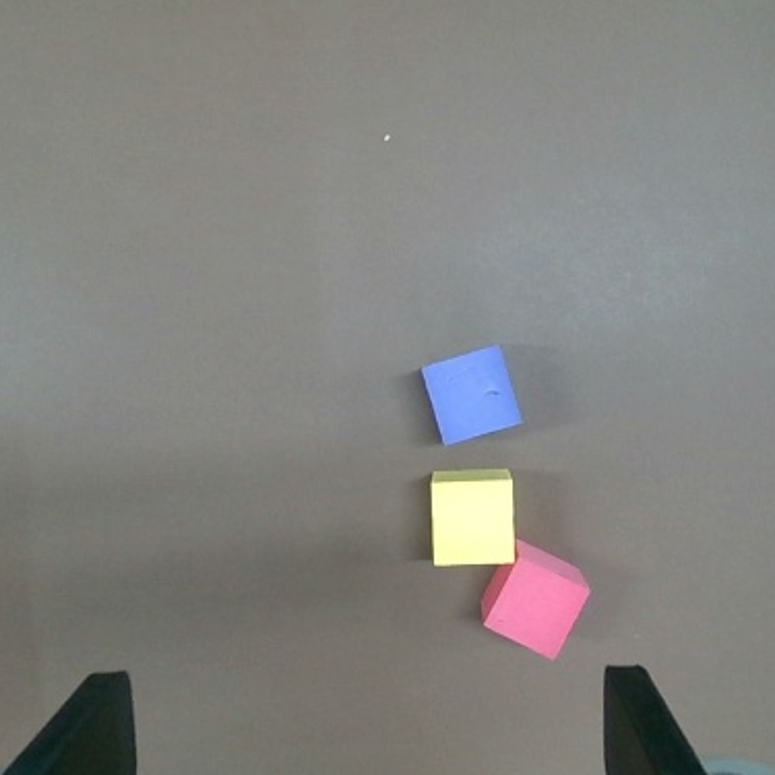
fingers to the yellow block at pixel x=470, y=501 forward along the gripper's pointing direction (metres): 0.42
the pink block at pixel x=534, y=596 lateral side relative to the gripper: right
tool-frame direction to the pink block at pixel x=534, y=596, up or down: down
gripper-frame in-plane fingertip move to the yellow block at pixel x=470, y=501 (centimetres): right by 5 and down by 7
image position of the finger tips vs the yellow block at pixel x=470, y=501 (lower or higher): lower
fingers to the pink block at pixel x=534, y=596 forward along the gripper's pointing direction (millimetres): 414
